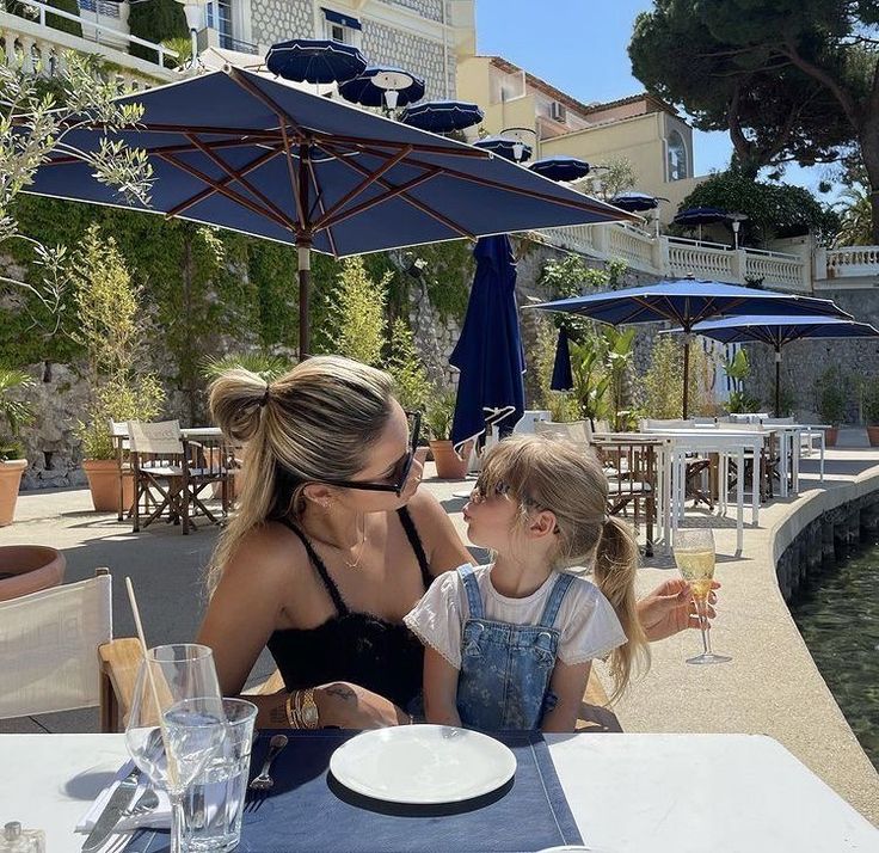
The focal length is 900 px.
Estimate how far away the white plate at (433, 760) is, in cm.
118.3
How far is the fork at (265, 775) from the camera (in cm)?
113.7
